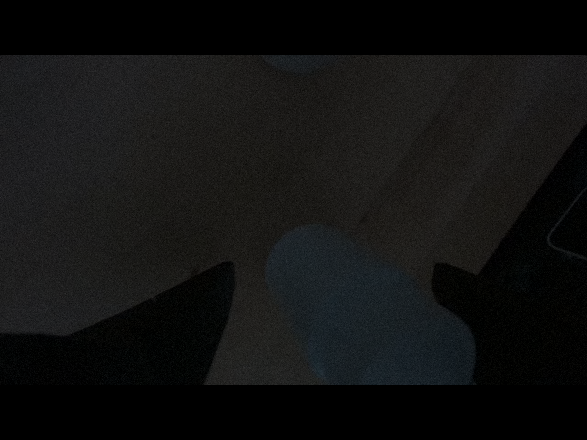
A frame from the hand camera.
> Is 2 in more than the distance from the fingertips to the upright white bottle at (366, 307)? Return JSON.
{"result": true}
